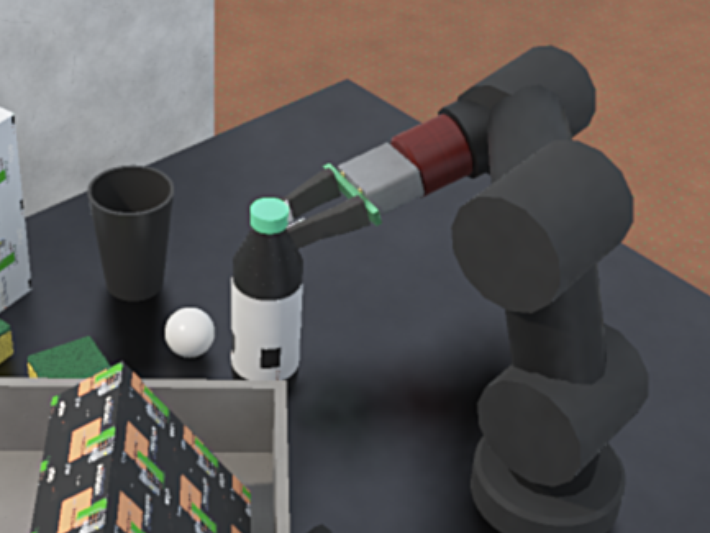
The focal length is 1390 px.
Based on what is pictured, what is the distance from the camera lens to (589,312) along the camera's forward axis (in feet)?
3.277

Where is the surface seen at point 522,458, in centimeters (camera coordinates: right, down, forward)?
(12.4, 14.3, 104.9)

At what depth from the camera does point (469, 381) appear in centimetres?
122.6

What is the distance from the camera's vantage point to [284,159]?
1.478 m

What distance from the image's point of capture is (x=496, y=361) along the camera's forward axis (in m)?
1.248

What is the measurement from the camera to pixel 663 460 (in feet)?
3.827

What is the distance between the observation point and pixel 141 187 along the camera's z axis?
1.275m

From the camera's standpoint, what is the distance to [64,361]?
117.6 cm

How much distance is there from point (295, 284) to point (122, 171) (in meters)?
0.232

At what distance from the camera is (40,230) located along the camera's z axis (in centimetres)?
135.6

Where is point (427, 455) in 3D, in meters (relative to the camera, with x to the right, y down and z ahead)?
(0.059, 0.155, 1.153)

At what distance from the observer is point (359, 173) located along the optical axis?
47.46 inches

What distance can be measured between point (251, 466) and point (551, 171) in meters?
0.353

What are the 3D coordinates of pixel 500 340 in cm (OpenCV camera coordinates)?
(13.2, 6.7, 127.1)
